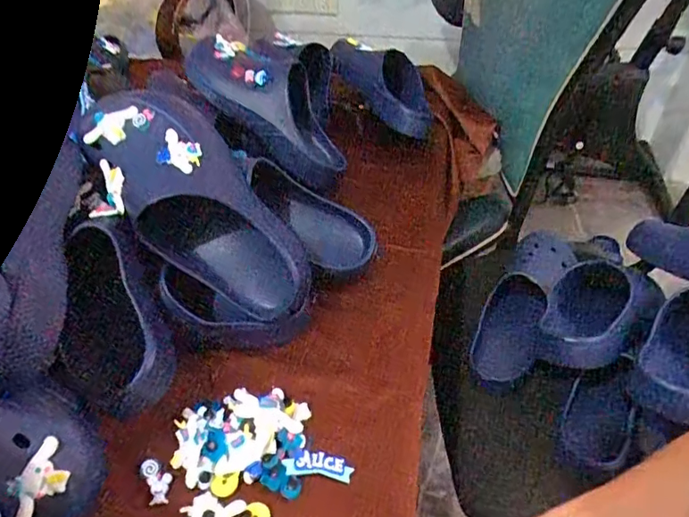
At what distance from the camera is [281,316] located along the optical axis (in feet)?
1.82

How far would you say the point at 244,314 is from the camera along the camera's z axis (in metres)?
0.55

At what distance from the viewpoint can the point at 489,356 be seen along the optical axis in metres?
0.74

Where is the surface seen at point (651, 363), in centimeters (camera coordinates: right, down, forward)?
(38.0, 13.0, 63.6)

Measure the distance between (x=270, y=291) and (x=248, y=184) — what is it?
0.392 feet

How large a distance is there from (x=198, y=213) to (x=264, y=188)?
3.65 inches

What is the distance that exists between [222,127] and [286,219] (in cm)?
29.6

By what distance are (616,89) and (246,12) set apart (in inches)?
50.23

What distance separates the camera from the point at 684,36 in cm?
152.8

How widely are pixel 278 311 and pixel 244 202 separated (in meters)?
0.12

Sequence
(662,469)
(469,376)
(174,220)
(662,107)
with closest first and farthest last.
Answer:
(662,469) → (174,220) → (469,376) → (662,107)

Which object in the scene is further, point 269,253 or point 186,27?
point 186,27

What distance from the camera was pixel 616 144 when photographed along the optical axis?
204.3 cm

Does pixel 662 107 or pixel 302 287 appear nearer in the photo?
pixel 302 287

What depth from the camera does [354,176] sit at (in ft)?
3.44

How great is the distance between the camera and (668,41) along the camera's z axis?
59.46 inches

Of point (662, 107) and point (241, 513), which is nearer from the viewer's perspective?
point (241, 513)

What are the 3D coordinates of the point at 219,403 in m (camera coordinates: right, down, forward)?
(-0.128, 0.149, 0.527)

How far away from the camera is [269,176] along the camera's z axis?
0.60 m

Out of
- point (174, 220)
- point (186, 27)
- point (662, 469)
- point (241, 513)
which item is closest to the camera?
point (662, 469)

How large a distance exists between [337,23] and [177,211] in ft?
6.38

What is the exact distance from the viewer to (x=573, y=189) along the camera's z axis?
1824 millimetres

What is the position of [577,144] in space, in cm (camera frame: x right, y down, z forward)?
(84.2, -41.0, 185.0)
